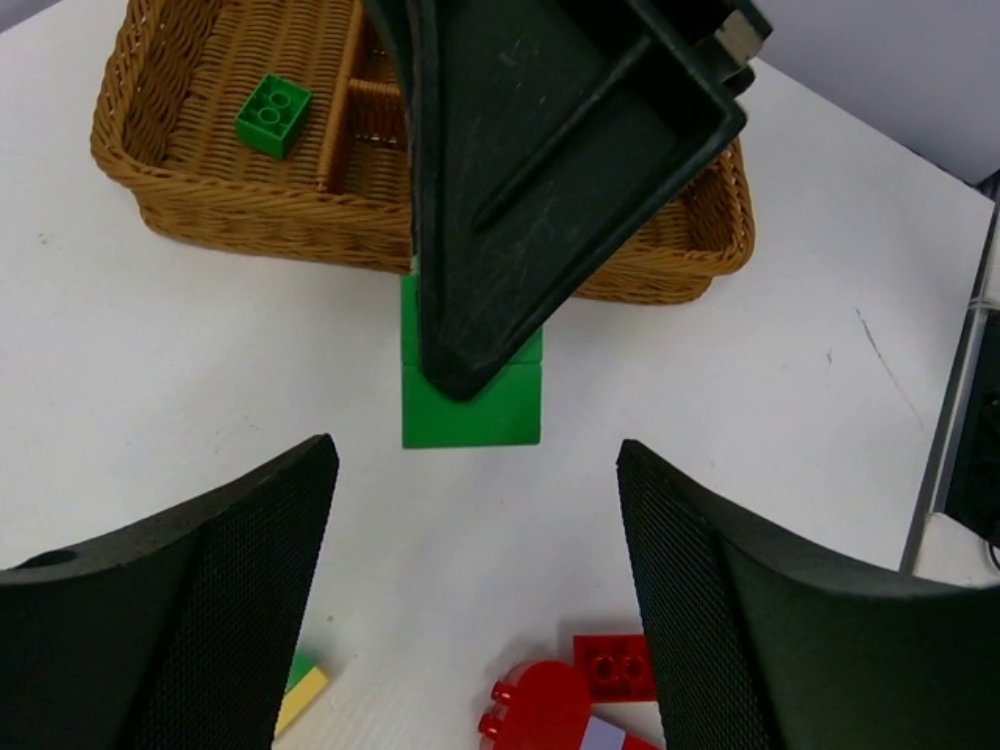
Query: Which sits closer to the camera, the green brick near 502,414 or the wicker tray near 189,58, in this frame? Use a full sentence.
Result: Of the wicker tray near 189,58 and the green brick near 502,414, the one nearer the lens is the green brick.
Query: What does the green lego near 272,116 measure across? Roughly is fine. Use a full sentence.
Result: In reality, the green lego near 272,116 is 4 centimeters wide.
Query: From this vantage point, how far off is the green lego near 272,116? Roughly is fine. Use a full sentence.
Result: From where the picture was taken, the green lego near 272,116 is about 39 centimeters away.
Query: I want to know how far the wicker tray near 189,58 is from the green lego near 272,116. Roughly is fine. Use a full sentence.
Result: The wicker tray near 189,58 and the green lego near 272,116 sit about 8 centimeters from each other.
